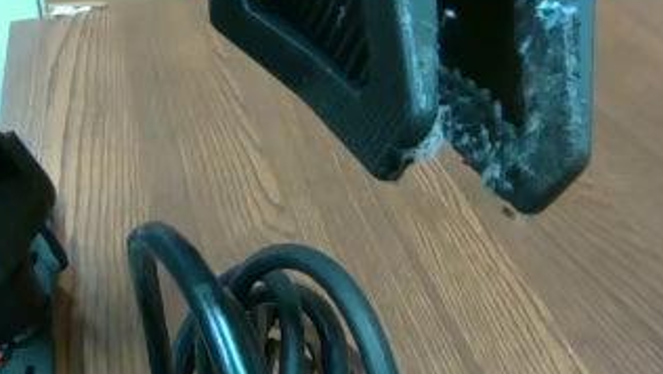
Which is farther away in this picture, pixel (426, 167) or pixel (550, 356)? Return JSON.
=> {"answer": "pixel (426, 167)"}
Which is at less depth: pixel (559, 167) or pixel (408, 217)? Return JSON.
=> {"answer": "pixel (559, 167)"}
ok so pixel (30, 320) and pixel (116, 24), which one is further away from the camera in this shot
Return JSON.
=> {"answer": "pixel (116, 24)"}
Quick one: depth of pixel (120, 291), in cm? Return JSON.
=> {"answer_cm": 53.4}
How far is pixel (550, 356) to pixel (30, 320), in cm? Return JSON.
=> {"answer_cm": 36.9}
